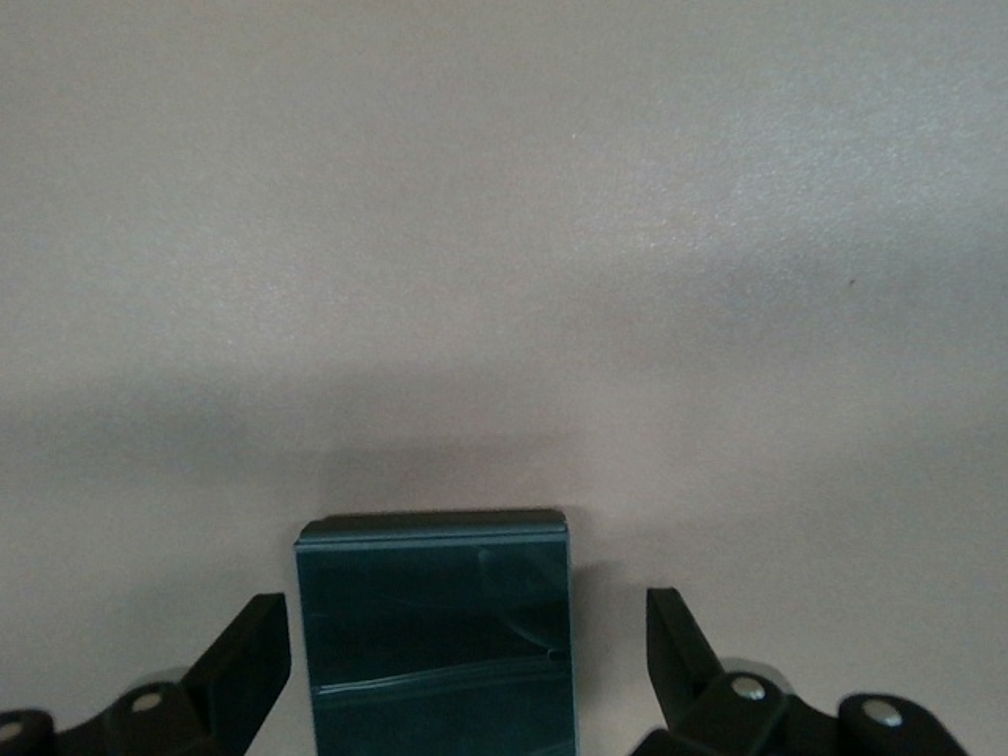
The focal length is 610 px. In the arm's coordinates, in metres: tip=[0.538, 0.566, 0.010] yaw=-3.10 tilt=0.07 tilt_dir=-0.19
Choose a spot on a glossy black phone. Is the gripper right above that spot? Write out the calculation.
Glossy black phone: at (433, 630)
Spot straight below the gripper: (467, 602)
Gap right in the image ≈ -0.007 m
Gap up in the image ≈ -0.002 m
Image right, in the arm's axes = (cos(yaw), sin(yaw)) = (cos(-3.10), sin(-3.10)) = (-0.999, -0.042)
Image up, in the arm's axes = (-sin(yaw), cos(yaw)) = (0.042, -0.999)
Move = gap right * image right + gap up * image up = -0.007 * (-0.999, -0.042) + (-0.002) * (0.042, -0.999) = (0.007, 0.002) m
Target = tip + move = (0.538, 0.566) + (0.007, 0.002) = (0.545, 0.568) m
Distance to move = sqrt(0.007^2 + 0.002^2) = 0.007 m
Lined up (within 0.02 m)? 0.007 < 0.02, so yes
